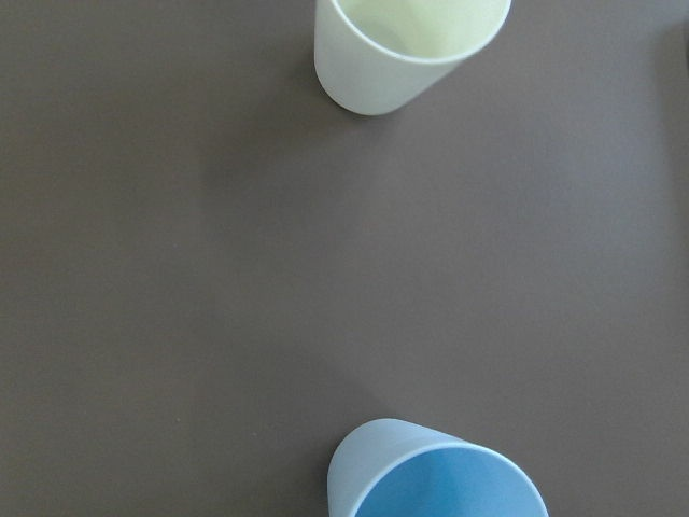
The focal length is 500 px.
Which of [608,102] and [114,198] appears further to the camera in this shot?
[608,102]

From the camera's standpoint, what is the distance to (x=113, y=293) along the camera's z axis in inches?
9.10

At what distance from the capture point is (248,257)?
0.245 metres

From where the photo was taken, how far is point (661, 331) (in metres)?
0.289

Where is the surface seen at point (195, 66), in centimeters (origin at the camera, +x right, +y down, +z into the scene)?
(-7.4, -9.7, 24.9)

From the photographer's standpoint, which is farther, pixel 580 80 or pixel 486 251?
pixel 580 80

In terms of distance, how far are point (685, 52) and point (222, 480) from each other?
0.366 m

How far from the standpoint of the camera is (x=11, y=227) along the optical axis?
0.225m

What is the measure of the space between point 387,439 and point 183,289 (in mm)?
116

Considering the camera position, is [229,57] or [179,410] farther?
[229,57]

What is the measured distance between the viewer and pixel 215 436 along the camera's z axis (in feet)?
0.770

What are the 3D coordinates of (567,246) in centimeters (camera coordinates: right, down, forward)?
(12.5, -0.9, 28.2)

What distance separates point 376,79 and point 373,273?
94 millimetres

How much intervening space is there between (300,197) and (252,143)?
0.118ft

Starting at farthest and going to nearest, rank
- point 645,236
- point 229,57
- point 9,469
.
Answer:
point 645,236
point 229,57
point 9,469

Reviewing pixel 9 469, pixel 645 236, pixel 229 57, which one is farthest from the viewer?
pixel 645 236

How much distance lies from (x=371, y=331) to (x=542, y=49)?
0.192 m

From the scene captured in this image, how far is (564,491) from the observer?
0.268 meters

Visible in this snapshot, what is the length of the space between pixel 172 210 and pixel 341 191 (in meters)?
0.084

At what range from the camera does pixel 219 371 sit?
23.8cm

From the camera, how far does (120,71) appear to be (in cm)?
24.1

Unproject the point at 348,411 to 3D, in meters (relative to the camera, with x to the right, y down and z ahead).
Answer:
(0.002, 0.075, 0.248)

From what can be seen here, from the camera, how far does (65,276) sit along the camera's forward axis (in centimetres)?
22.8
